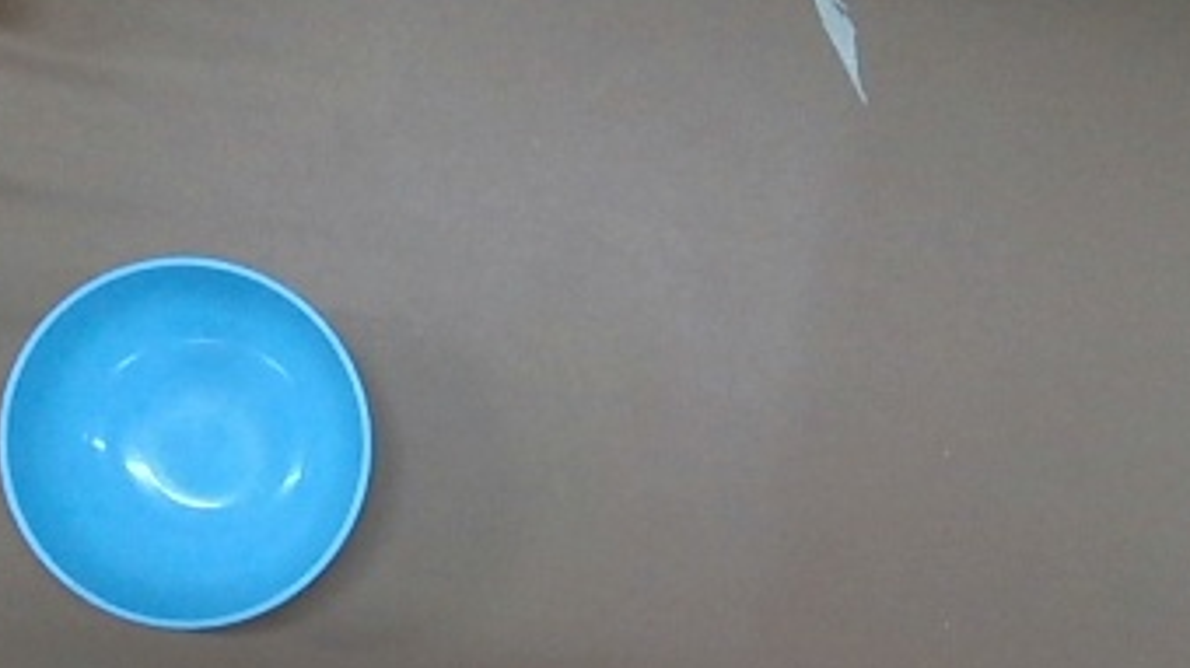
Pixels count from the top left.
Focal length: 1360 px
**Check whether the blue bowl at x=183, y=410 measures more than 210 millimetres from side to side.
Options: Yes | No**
No

